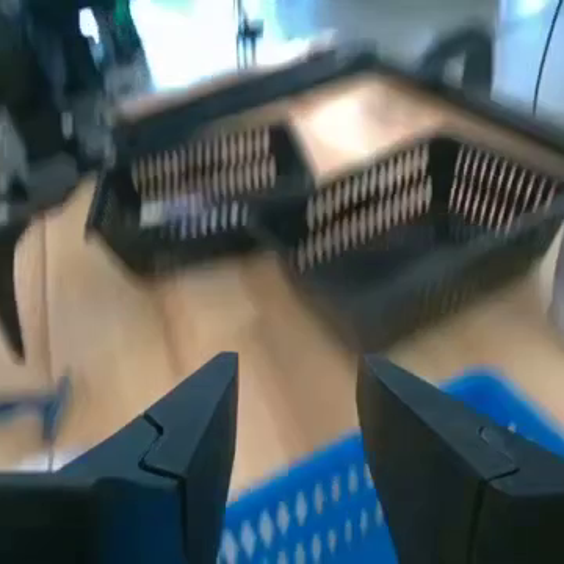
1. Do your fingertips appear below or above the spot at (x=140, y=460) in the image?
Above
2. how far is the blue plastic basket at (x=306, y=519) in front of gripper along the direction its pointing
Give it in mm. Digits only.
42
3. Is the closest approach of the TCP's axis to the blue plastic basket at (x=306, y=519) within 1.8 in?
No
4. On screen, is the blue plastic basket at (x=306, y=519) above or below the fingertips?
Below
